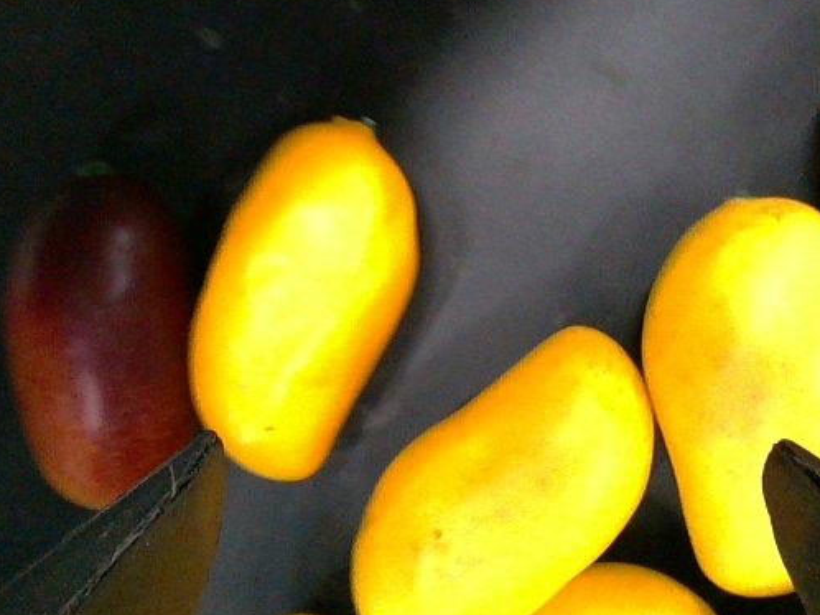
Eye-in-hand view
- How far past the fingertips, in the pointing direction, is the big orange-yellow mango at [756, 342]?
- 72mm.
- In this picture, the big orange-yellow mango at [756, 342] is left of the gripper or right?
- Right.
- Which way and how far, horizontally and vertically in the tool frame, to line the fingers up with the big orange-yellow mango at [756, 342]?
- Right by 76mm, then down by 24mm.
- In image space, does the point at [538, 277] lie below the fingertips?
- No.
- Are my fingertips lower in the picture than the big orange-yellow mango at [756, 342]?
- Yes.
